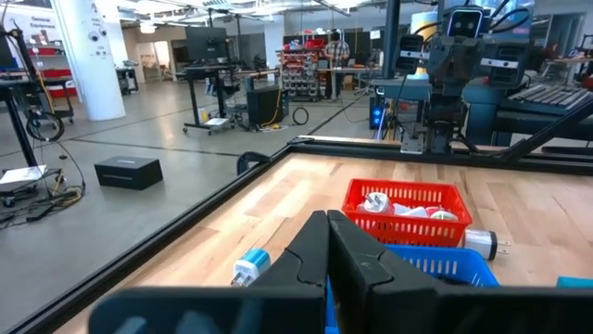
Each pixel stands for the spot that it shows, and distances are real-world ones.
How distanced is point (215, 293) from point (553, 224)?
0.554 meters

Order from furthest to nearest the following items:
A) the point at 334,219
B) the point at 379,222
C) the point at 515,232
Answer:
the point at 515,232, the point at 379,222, the point at 334,219

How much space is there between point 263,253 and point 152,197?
2.483 metres

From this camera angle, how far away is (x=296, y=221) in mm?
470

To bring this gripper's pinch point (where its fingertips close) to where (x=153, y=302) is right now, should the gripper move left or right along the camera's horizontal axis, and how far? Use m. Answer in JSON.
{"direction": "left", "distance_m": 0.027}

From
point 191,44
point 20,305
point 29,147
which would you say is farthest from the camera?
point 191,44

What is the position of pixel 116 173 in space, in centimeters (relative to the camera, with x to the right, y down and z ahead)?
(-169.5, 3.8, 276.2)

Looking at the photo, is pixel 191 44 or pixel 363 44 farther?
pixel 363 44

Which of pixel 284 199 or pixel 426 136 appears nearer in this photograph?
pixel 284 199

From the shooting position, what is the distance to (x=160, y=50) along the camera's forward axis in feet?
17.719

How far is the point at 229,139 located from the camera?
4.041 m

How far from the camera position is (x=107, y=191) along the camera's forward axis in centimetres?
268.3

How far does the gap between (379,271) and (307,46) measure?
5362 mm

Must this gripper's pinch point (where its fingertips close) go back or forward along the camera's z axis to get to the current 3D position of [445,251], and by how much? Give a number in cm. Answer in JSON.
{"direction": "forward", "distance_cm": 18.7}

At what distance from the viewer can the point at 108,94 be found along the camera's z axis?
15.957 ft

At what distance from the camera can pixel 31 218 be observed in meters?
2.281

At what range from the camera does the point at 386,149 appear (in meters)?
0.747

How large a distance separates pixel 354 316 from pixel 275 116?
14.819 feet

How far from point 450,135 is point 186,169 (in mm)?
2851

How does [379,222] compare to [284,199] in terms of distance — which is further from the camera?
[284,199]

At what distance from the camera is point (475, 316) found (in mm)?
36

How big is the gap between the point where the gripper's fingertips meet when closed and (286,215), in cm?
38.3

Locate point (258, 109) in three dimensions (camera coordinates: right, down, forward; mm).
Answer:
(-581, -844, 4241)

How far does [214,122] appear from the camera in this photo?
170.07 inches

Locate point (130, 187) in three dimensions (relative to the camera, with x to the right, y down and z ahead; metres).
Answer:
(-1.544, 0.164, 2.725)

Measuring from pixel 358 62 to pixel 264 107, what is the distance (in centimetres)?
197.1

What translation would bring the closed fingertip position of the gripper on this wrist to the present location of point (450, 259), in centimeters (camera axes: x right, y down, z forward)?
(14.0, 7.0, 18.6)
